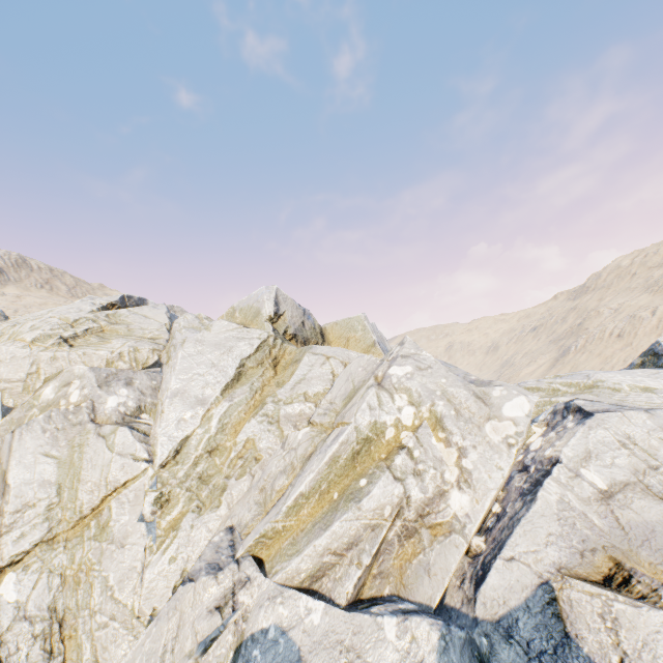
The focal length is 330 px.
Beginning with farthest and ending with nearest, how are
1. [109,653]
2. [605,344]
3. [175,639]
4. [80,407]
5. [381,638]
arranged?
[605,344]
[80,407]
[109,653]
[175,639]
[381,638]

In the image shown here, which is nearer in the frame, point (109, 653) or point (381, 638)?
point (381, 638)

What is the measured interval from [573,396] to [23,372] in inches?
1035

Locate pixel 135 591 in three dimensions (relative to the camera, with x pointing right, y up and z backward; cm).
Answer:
(-602, -796, -1017)

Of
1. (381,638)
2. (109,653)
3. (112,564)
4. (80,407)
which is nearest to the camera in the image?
(381,638)

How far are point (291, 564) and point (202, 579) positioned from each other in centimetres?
261

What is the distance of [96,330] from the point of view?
20.4 meters

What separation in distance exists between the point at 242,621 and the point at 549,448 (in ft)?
25.0

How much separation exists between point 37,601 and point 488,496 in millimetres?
14136

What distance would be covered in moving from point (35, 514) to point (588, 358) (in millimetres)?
80028

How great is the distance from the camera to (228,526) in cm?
1028

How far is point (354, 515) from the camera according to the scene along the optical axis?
721 cm

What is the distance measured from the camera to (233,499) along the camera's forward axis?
450 inches

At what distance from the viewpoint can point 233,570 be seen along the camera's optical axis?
7664 mm

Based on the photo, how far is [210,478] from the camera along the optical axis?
1231 centimetres

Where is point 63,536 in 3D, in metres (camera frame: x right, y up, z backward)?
(-9.51, -7.27, -11.77)

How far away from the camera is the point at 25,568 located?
11148 mm

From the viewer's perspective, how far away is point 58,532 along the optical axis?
1181 cm

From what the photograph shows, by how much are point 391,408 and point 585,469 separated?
4.32 meters

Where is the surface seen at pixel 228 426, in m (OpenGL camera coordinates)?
(-4.21, -3.87, -13.55)

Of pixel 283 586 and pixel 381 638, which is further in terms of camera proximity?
pixel 283 586

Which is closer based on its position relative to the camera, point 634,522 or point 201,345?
point 634,522

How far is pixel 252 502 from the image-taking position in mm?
10586
